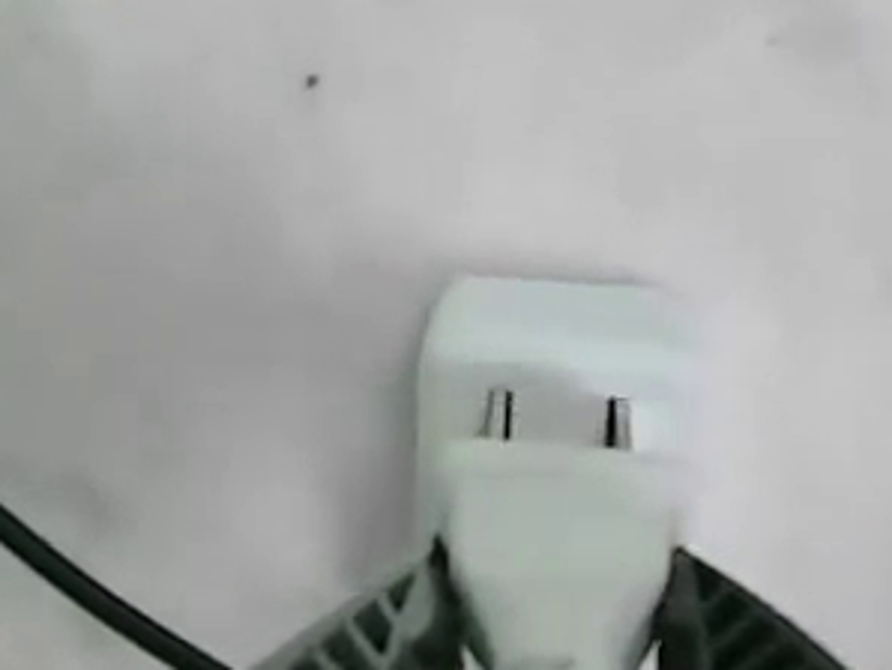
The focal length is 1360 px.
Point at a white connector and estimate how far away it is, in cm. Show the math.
Position in the image: (552, 509)
Opposite edges: (450, 575), (666, 575)
Apparent size = 666 - 450 = 216 px
True size ≈ 1.9 cm
Depth = focal length · true size / apparent size = 1360 · 1.9 / 216 = 12.0 cm
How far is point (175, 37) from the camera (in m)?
0.136
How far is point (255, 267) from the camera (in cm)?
14.7
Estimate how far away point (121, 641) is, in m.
0.169
